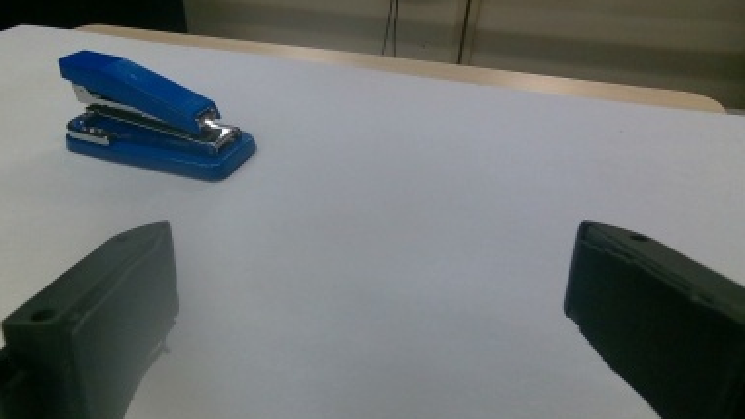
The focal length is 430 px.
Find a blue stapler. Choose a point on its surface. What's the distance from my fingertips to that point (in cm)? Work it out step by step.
Where the fingertips would meet: at (364, 234), depth: about 11.2 cm
Blue stapler: at (149, 125), depth: about 27.3 cm
Forward = object depth - fingertip depth = 27.3 - 11.2 = 16.1 cm
Right of the fingertips: about -12.6 cm
Down from the fingertips: about -6.1 cm
Total distance = sqrt(forward^2 + right^2 + down^2) = sqrt(16.1^2 + (-12.6)^2 + (-6.1)^2) = 21.3 cm
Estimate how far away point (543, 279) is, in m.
0.193
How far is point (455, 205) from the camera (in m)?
0.237
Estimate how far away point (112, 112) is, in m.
0.284
